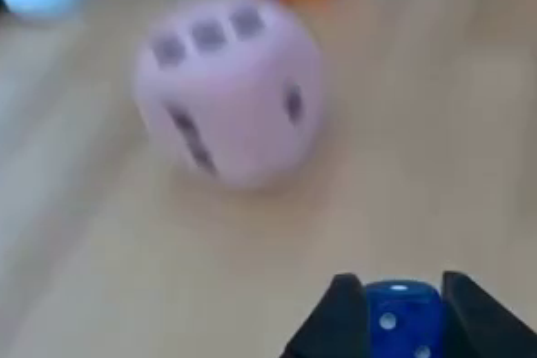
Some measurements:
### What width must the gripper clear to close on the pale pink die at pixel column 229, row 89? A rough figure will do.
Looks like 0.11 meters.

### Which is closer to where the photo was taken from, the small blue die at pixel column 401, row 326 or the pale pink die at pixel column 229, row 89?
Closer: the small blue die

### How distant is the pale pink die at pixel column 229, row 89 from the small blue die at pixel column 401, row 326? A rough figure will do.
My estimate is 0.21 meters.

